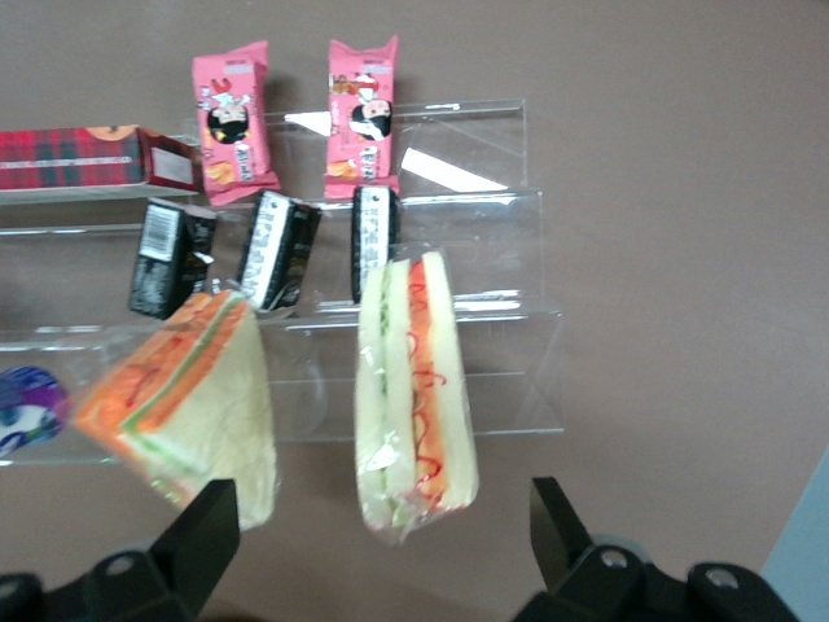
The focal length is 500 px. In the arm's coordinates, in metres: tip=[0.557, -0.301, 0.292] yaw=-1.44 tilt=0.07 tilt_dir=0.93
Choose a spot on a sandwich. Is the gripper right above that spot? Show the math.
Sandwich: at (415, 389)
Where the gripper would land: (407, 415)
Gap right in the picture ≈ 0.003 m
Gap up in the picture ≈ 0.010 m
Picture right, in the arm's axes = (cos(yaw), sin(yaw)) = (cos(-1.44), sin(-1.44)) = (0.130, -0.991)
Picture up, in the arm's axes = (-sin(yaw), cos(yaw)) = (0.991, 0.130)
Move = gap right × picture right + gap up × picture up = 0.003 × (0.130, -0.991) + 0.010 × (0.991, 0.130) = (0.010, -0.002) m
New position = tip + move = (0.557, -0.301) + (0.010, -0.002) = (0.567, -0.303) m
Distance to move = √(0.010² + (-0.002)²) = 0.010 m
Lined up (within 0.02 m)? 0.010 < 0.02, so yes
